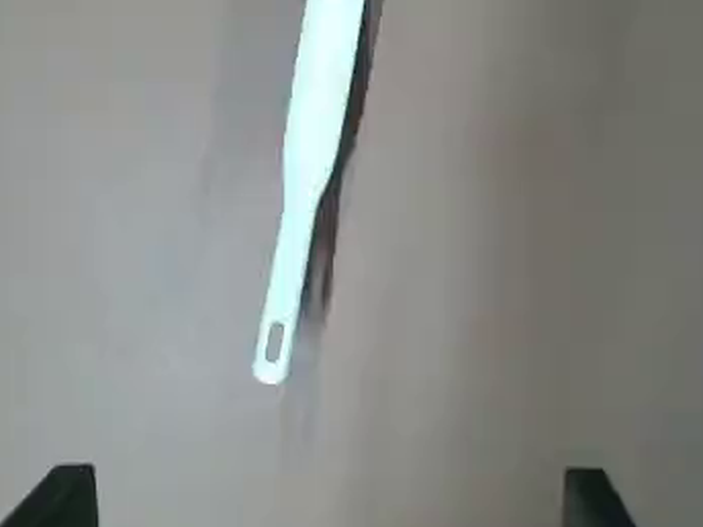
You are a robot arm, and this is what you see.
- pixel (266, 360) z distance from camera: 54.1 cm.
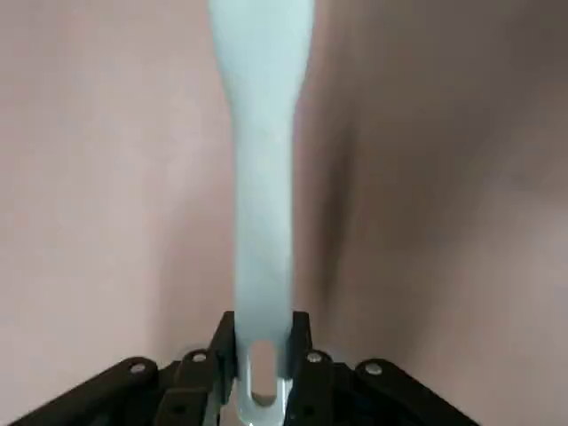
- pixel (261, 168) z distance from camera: 13.3 cm.
